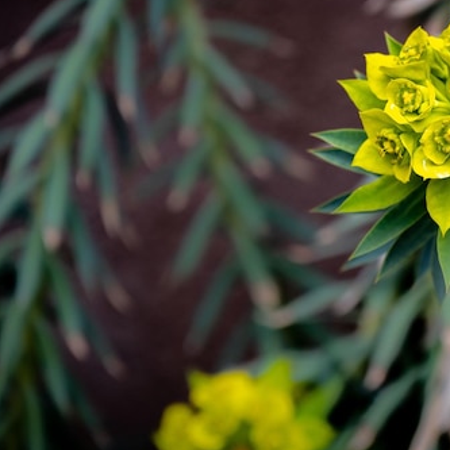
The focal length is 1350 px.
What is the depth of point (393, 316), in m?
0.41
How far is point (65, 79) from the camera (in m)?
0.43
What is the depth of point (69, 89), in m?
0.43
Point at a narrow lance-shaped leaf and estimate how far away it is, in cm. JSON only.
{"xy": [126, 66], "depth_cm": 44.3}
